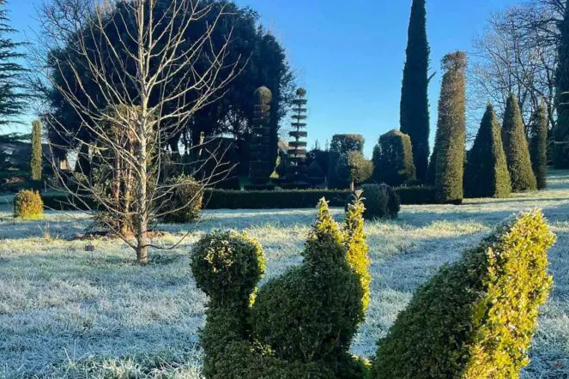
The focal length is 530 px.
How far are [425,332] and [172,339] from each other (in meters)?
3.13

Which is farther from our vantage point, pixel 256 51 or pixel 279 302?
pixel 256 51

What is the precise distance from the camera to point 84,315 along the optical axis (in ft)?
16.0

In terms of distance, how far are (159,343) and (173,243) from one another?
573cm

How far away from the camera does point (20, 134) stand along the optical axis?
21775 millimetres

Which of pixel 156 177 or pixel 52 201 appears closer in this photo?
pixel 156 177

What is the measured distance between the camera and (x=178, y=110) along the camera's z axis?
8.50 metres

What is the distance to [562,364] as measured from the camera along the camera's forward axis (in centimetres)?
391

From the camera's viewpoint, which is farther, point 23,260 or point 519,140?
point 519,140

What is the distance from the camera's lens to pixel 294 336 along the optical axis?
177 cm

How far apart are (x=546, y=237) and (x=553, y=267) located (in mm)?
6053

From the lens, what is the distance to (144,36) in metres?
8.43

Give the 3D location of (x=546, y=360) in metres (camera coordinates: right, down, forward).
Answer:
(1.86, 1.25, 4.02)

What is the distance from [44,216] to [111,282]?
9369 mm

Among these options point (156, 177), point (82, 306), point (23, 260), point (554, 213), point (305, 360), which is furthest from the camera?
point (554, 213)

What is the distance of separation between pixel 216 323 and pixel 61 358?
234 centimetres

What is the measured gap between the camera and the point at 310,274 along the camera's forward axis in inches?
70.1

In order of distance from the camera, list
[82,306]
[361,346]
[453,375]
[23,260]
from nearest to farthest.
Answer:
1. [453,375]
2. [361,346]
3. [82,306]
4. [23,260]

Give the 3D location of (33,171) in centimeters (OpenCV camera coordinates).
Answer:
(-1044, -78, 2069)

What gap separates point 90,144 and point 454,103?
37.2ft

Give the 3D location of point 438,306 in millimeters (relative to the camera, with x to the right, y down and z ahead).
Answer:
(415, 326, 1498)

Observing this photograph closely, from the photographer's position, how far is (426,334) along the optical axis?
58.8 inches

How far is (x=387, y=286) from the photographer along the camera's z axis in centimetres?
625
